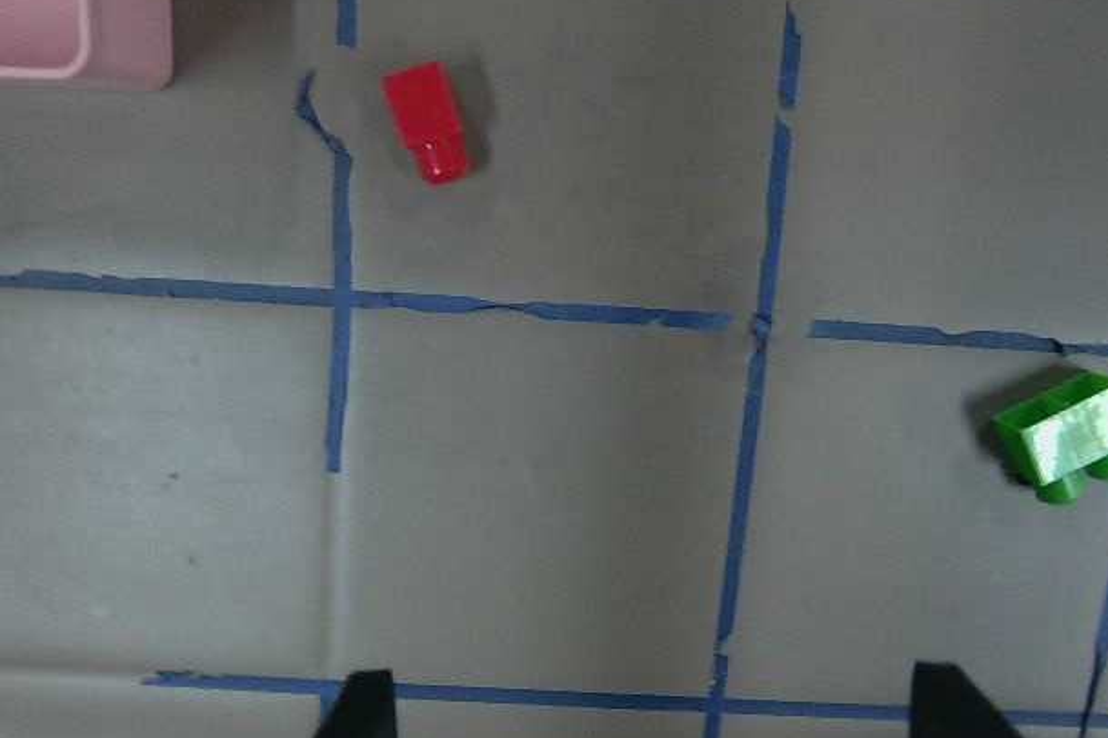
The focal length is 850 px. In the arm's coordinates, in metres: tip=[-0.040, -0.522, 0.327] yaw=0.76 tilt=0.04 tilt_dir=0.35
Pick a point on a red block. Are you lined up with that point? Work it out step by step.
Red block: at (419, 91)
Going straight down, the gripper lands at: (587, 408)
Error right in the picture: about -0.082 m
Error up in the picture: about 0.171 m
Picture right, in the arm's axes = (cos(yaw), sin(yaw)) = (cos(0.76), sin(0.76)) = (0.725, 0.689)
Picture up, in the arm's axes = (-sin(yaw), cos(yaw)) = (-0.689, 0.725)
Move = error right * picture right + error up * picture up = -0.082 * (0.725, 0.689) + 0.171 * (-0.689, 0.725) = (-0.177, 0.067) m
New position = tip + move = (-0.040, -0.522) + (-0.177, 0.067) = (-0.217, -0.455) m
Length of the move = sqrt((-0.177)^2 + 0.067^2) = 0.189 m
Lined up (within 0.02 m)? 0.189 >= 0.02, so no
